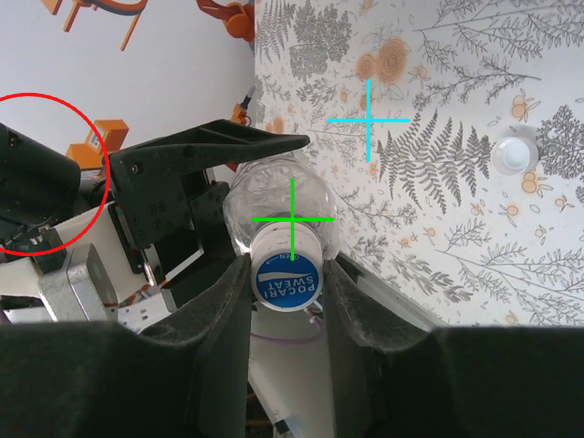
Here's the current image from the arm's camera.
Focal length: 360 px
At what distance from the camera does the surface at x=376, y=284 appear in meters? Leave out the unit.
0.465

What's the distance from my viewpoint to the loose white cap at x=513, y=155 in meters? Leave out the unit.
0.284

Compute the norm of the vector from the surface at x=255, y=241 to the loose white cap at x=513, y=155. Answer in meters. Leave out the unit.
0.241

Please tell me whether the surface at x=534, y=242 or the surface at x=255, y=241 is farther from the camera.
surface at x=534, y=242

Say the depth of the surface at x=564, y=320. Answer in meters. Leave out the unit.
0.273

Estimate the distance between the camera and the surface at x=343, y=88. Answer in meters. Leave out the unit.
0.462

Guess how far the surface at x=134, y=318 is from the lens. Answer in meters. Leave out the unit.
0.488

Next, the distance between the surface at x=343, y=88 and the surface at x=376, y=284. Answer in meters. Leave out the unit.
0.256

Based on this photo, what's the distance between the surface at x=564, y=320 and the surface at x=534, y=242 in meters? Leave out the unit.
0.063

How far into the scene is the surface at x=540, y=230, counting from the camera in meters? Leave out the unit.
0.278

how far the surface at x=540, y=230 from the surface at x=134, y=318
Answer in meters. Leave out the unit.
0.479

